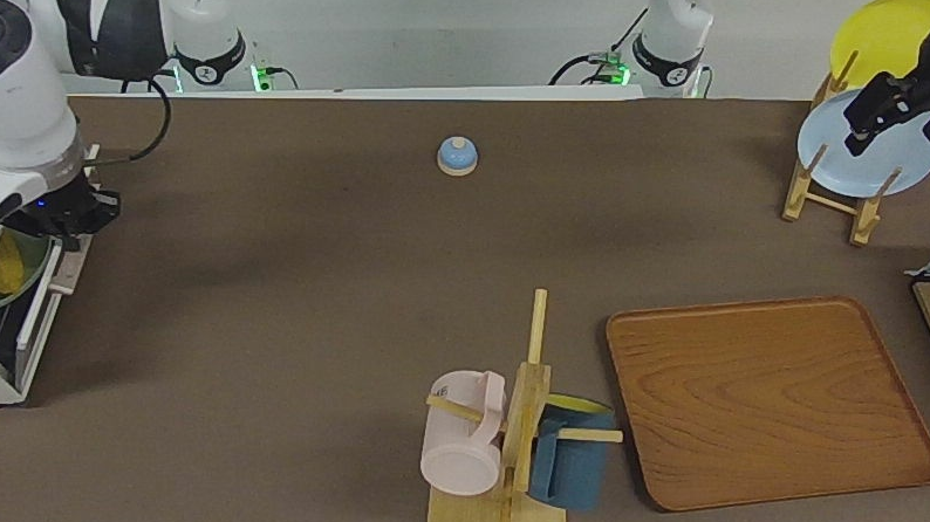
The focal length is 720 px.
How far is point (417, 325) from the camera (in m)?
0.989
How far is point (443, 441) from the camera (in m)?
0.685
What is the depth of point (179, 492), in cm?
85.4
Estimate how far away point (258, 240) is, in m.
1.068
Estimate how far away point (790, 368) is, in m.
0.953
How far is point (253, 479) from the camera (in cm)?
86.4
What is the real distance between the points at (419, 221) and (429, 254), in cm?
6.2
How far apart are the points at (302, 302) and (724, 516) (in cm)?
59.8
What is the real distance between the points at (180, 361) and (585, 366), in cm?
53.5
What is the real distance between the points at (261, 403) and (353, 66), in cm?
125.1
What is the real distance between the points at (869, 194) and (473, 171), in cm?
60.1
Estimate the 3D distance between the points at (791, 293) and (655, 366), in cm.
24.6
